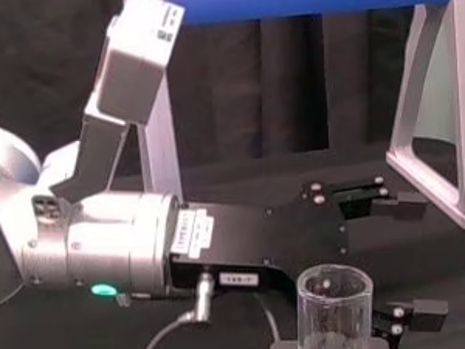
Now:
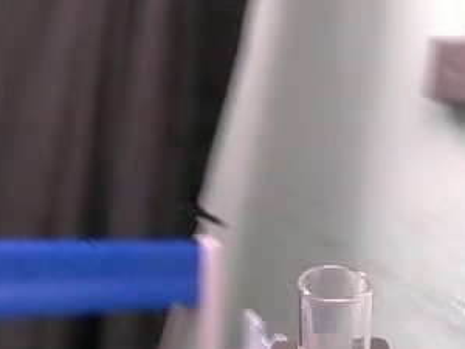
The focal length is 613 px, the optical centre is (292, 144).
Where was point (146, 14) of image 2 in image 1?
out of view
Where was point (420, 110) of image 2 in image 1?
out of view
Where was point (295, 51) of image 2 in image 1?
out of view
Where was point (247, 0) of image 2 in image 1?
out of view
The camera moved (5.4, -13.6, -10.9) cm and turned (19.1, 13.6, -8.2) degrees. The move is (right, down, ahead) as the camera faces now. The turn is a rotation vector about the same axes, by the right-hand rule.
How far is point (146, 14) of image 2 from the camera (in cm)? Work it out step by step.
Same point in image 1: out of view, so can't triangulate
Estimated depth ≈ 111.3 cm
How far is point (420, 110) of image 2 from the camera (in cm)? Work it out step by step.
Same point in image 1: out of view, so can't triangulate
Estimated depth ≈ 104.8 cm
